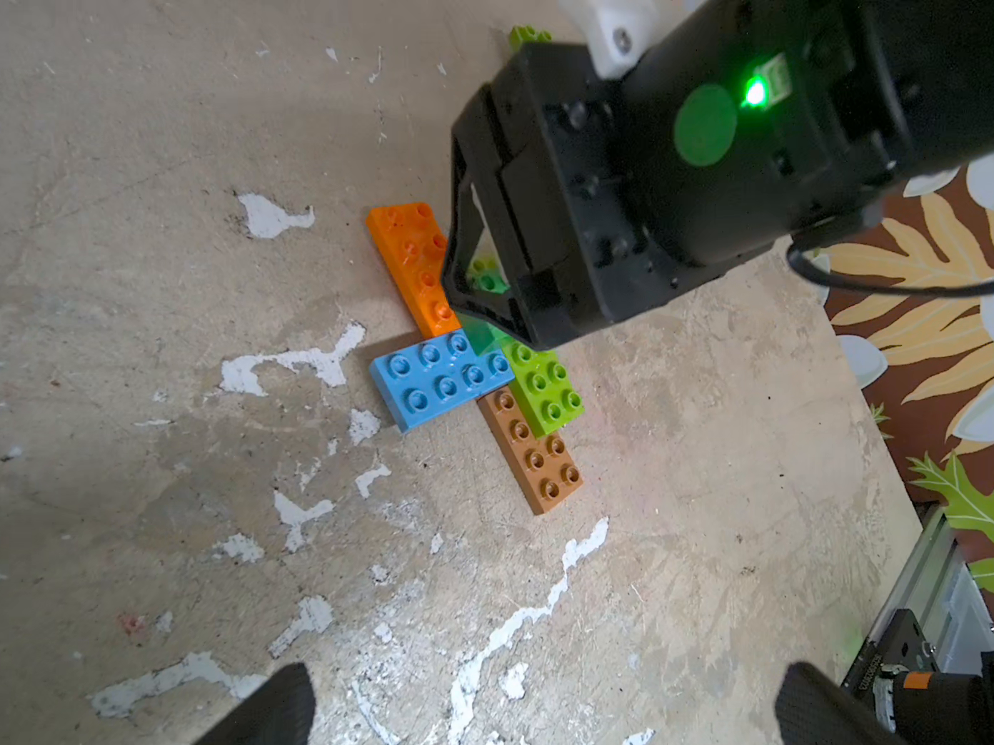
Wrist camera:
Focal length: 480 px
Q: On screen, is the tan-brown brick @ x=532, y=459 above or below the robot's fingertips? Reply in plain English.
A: The tan-brown brick @ x=532, y=459 appears above the robot's fingertips in the picture.
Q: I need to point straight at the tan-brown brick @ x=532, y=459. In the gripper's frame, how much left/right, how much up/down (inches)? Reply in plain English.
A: Move the gripper 0.4 inches left and 1.5 inches down.
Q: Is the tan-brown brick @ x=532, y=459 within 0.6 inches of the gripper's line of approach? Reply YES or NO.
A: NO
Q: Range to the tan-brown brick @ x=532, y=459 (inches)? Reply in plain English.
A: Looks like 9.6 inches.
